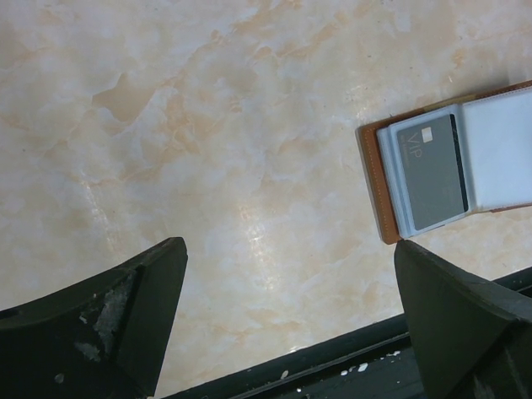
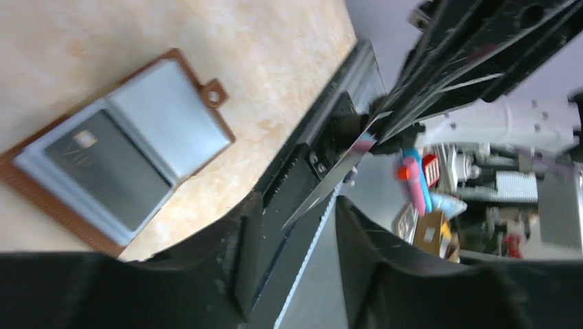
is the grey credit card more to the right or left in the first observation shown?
right
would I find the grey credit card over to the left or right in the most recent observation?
left
